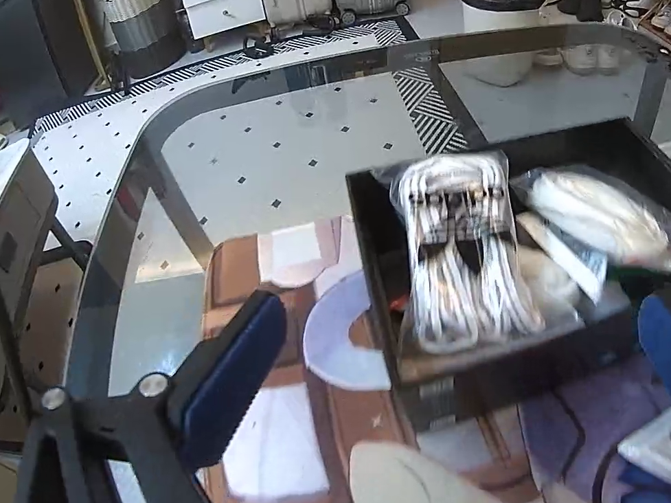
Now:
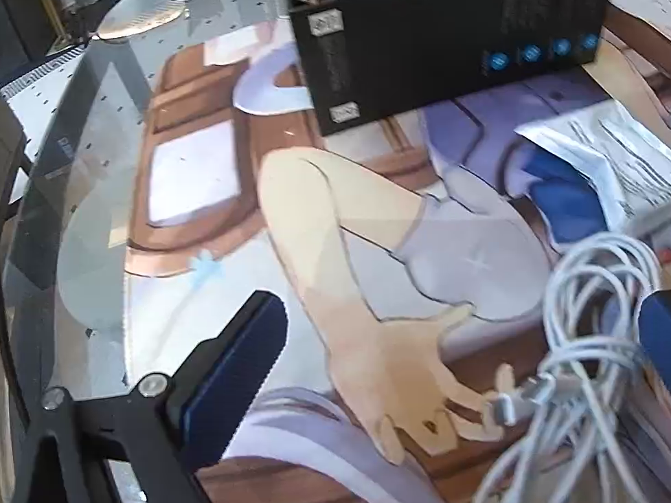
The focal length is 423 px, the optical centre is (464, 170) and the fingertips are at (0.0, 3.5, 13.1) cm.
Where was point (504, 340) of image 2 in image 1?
out of view
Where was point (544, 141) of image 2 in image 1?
[644, 462]
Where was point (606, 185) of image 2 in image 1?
out of view
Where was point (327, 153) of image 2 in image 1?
[421, 455]
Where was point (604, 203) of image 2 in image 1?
out of view
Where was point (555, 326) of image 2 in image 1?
out of view
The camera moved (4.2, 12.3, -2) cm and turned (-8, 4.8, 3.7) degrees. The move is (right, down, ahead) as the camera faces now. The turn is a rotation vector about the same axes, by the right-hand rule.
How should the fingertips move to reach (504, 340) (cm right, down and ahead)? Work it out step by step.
Match in image 1: out of view, so can't triangulate
Depth by eye ≈ 14.5 cm
Right of the camera ≈ 1.5 cm
Down from the camera ≈ 6.2 cm
From the fingertips = (right, down, depth) - fingertips = (1.5, 6.2, 14.5) - (0.0, 3.5, 13.1) = (1.5, 2.7, 1.4) cm
Between the fingers? no
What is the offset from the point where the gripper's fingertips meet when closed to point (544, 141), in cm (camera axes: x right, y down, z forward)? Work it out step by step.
Match in image 1: (644, 462)
Lens distortion: too large to triangulate
Depth by eye ≈ 19.6 cm
Right of the camera = (x - centre x) * depth / focal length = (544 - 464) * 19.6 / 423 = 3.7 cm
Down from the camera = (y - centre y) * depth / focal length = (141 - 170) * 19.6 / 423 = -1.3 cm
From the fingertips = (right, down, depth) - fingertips = (3.7, -1.3, 19.6) - (0.0, 3.5, 13.1) = (3.7, -4.8, 6.5) cm
Between the fingers? no
